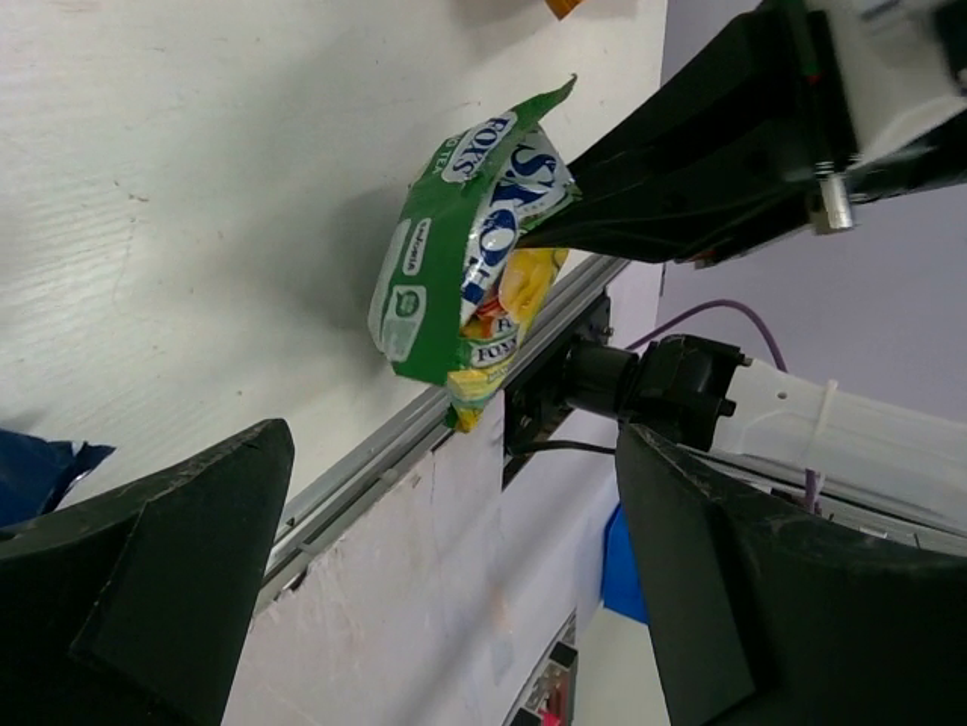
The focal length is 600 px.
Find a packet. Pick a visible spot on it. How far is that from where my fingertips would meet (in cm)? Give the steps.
Where the fingertips would meet: pixel (450, 435), depth ≈ 14.9 cm
Packet: pixel (458, 298), depth ≈ 20.7 cm
Forward = object depth − fingertip depth = 20.7 − 14.9 = 5.8 cm
Right of the fingertips ≈ 0.1 cm
Down from the fingertips ≈ -4.1 cm
Straight-line distance = √(forward² + right² + down²) = √(5.8² + 0.1² + (-4.1)²) = 7.1 cm
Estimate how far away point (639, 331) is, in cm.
75.2
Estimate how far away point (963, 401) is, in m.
0.638
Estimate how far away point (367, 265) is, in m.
0.296
